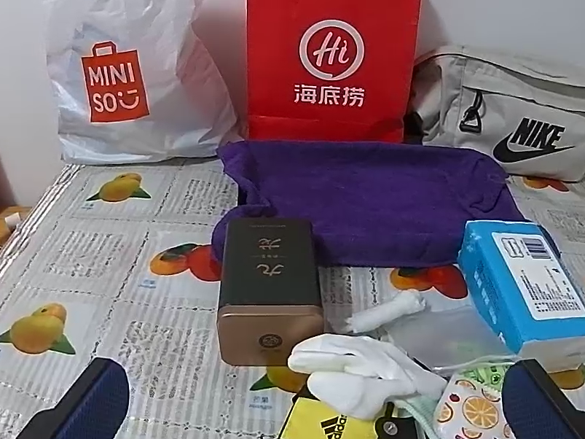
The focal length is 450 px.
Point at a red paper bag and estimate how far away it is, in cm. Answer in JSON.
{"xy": [333, 49], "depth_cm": 55.8}
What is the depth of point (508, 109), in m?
0.597
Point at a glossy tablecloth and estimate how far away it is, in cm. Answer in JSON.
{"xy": [148, 252], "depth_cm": 45.2}
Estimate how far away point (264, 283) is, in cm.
34.6
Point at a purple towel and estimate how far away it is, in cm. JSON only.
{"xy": [367, 194], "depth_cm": 56.8}
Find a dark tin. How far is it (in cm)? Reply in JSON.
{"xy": [267, 290], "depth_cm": 34.0}
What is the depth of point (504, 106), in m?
0.597
